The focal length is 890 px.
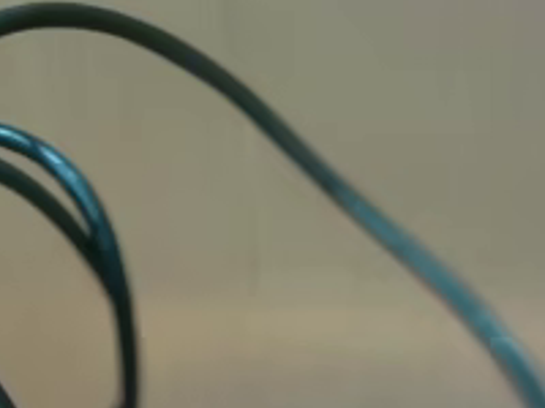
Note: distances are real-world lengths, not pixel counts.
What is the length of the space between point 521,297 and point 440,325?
0.05m

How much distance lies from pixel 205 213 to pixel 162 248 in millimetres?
48

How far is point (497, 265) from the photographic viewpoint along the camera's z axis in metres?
0.59

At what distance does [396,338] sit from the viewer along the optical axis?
1.800 feet

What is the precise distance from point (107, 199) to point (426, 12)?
0.25m

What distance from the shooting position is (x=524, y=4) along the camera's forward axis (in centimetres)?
51.1

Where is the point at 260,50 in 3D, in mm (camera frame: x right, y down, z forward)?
(-10, -90, 550)

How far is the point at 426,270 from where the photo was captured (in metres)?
0.59

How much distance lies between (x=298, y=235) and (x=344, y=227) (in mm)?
31

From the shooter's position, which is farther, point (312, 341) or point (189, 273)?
point (189, 273)

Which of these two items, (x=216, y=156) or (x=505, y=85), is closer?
(x=505, y=85)

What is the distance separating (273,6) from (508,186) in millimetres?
174

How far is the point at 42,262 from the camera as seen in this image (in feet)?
2.15

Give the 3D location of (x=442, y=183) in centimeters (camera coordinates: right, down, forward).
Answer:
(9.7, -1.0, 57.8)

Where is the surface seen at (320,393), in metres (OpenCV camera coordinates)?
(0.026, 0.108, 0.518)

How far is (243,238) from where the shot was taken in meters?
0.63

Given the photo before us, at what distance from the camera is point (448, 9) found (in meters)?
0.52

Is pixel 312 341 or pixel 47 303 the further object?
pixel 47 303

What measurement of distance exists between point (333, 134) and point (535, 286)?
14.8 centimetres

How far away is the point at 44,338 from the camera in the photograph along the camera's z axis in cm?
58.2

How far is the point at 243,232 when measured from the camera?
2.066ft
